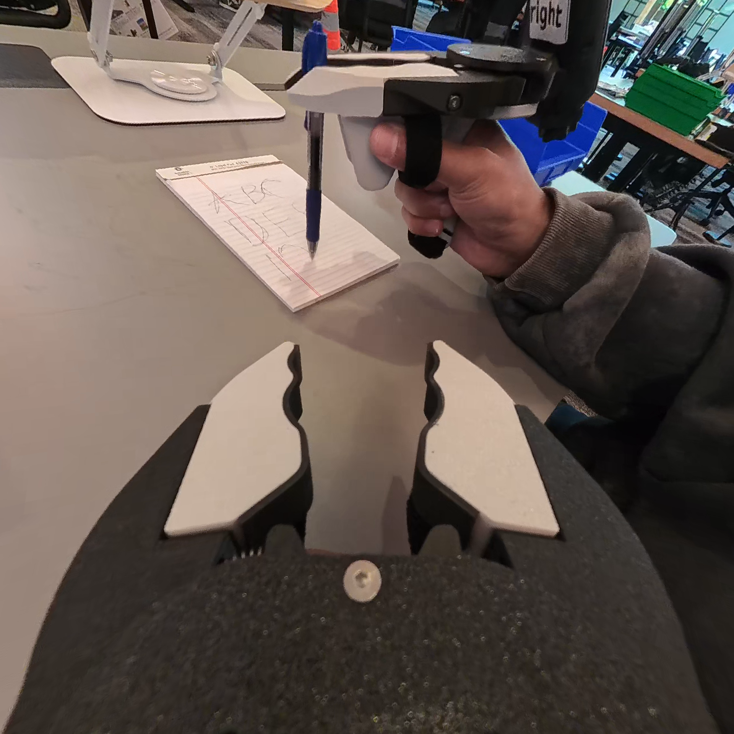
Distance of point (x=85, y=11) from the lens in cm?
Roughly 158.5cm.

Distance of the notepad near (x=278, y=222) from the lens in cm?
Roughly 28.9cm.

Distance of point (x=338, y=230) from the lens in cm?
Roughly 30.4cm.

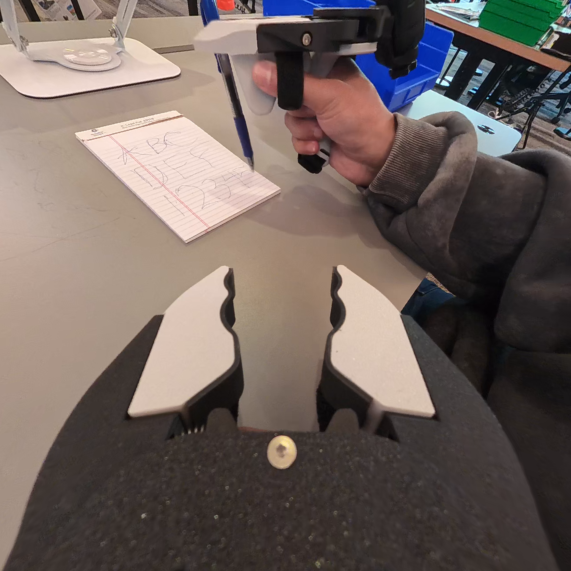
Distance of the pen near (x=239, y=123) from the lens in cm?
Roughly 23.8cm.

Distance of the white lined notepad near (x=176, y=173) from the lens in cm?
Roughly 26.7cm.

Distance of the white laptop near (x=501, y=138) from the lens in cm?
Roughly 47.5cm.

